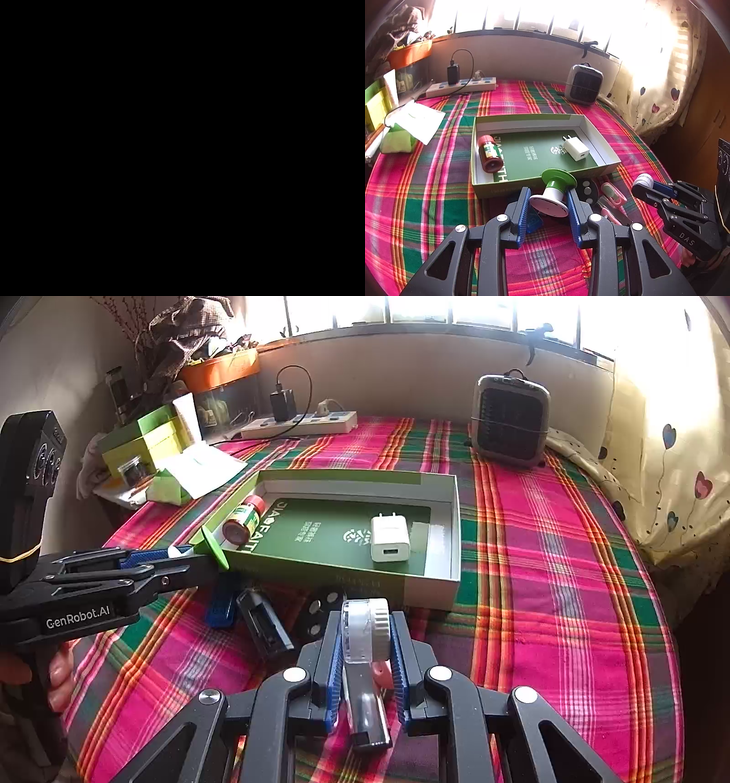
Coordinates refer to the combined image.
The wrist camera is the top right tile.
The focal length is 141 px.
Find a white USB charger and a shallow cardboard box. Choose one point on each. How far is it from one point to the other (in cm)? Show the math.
White USB charger: pixel (576, 149), depth ≈ 24.7 cm
Shallow cardboard box: pixel (607, 159), depth ≈ 26.4 cm
Offset in the image plane ≈ 7.1 cm
Depth offset = 26.4 − 24.7 = 1.7 cm
Distance = √(offset in the image plane² + depth offset²) = √(7.1² + 1.7²) = 7.3 cm
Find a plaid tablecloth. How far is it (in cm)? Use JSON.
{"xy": [433, 182], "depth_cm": 15.9}
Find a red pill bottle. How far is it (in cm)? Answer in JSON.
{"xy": [489, 153], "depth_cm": 18.0}
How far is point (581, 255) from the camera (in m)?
0.141
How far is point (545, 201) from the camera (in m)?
0.101
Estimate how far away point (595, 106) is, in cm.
49.6
